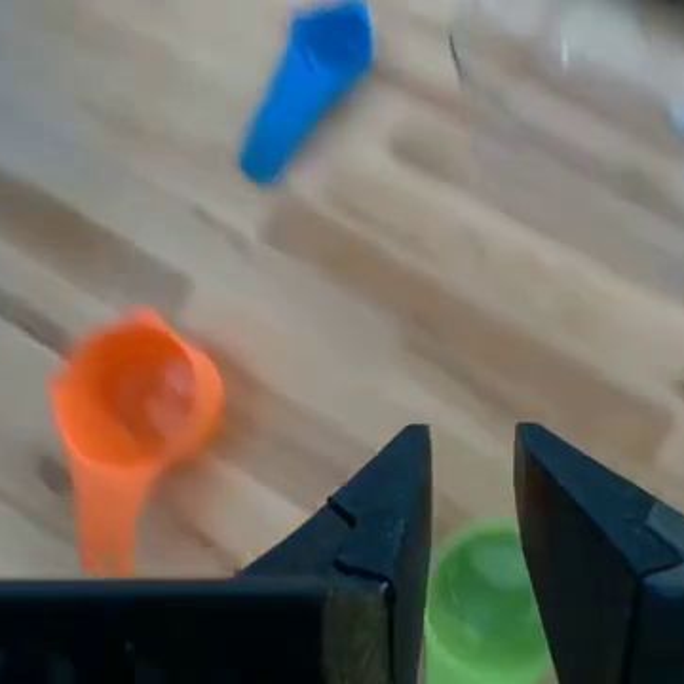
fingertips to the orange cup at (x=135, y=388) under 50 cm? Yes.
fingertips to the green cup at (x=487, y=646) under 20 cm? No.
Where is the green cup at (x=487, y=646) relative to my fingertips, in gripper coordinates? Right by 2.7 cm, down by 22.8 cm, forward by 17.1 cm.
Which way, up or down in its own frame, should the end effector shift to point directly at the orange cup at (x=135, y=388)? Down.
